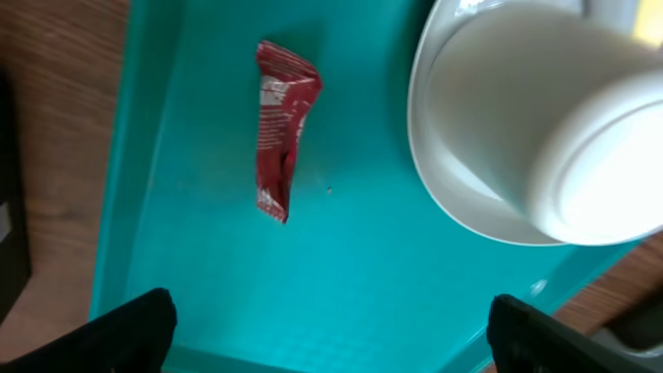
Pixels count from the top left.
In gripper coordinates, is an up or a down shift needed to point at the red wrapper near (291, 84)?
up

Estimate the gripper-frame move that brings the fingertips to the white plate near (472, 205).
right by 81 millimeters, down by 22 millimeters and forward by 98 millimeters

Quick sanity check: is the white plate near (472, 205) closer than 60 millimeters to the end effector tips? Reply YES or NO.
NO

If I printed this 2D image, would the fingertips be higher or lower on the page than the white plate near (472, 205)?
lower

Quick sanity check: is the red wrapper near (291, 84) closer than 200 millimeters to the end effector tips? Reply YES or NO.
YES

